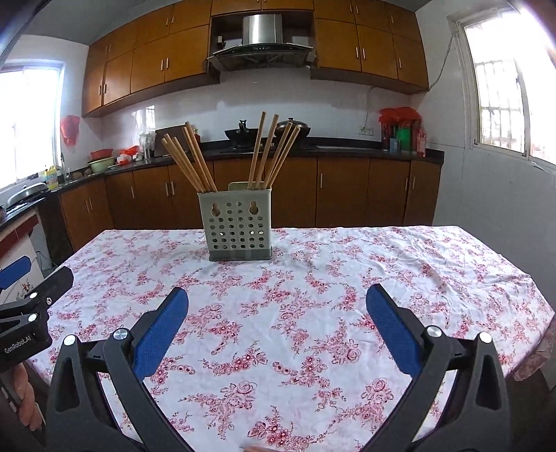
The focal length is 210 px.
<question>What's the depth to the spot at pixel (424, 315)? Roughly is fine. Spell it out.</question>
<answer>two hundred thirty-eight millimetres</answer>
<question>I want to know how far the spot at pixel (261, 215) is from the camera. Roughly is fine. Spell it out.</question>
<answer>three hundred seventy-four millimetres</answer>
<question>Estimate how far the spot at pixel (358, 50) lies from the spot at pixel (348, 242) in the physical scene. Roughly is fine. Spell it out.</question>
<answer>one thousand seven hundred thirty-four millimetres</answer>
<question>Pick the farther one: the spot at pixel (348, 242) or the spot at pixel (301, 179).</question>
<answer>the spot at pixel (301, 179)</answer>
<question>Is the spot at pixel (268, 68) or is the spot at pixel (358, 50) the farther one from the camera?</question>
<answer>the spot at pixel (268, 68)</answer>
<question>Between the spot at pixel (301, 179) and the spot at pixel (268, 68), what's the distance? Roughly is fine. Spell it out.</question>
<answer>one thousand one hundred eighty-two millimetres</answer>
